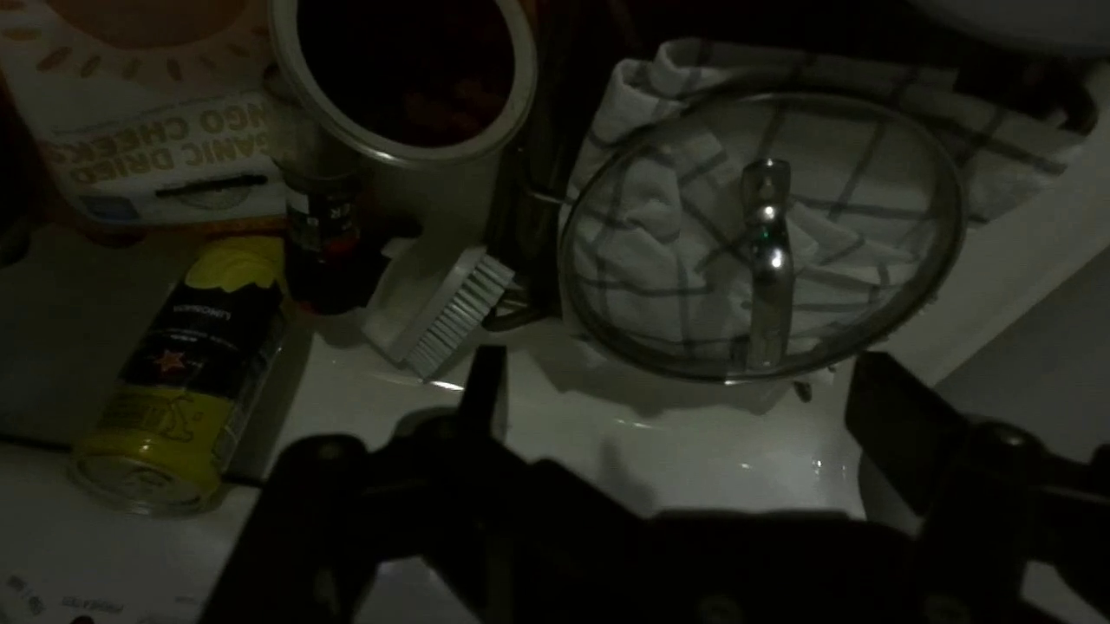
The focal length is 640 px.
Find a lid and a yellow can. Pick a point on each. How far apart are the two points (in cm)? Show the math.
Lid: pixel (765, 230), depth ≈ 24.3 cm
Yellow can: pixel (152, 458), depth ≈ 25.4 cm
Gap across the image ≈ 25.7 cm
Depth gap = 25.4 - 24.3 = 1.1 cm
Distance = √(gap across the image² + depth gap²) = √(25.7² + 1.1²) = 25.7 cm
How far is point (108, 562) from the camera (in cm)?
27.9
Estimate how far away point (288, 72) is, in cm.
21.0
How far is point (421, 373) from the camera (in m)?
0.384
